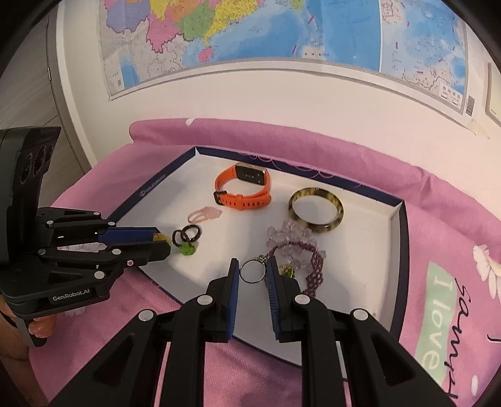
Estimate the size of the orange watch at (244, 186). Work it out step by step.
Real size: about 6.7 cm
Opposite edges: (214, 186), (270, 186)
Size in pixels = 270 - 214 = 56 px
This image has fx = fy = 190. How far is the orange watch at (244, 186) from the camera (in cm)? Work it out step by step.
Depth = focal length * real size / size in pixels = 190 * 6.7 / 56 = 22.7 cm
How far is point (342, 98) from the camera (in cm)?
20.3
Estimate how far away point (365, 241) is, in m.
0.170
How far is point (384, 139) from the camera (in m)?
0.206
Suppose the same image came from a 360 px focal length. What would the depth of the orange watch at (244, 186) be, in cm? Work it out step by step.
Depth = focal length * real size / size in pixels = 360 * 6.7 / 56 = 43.1 cm
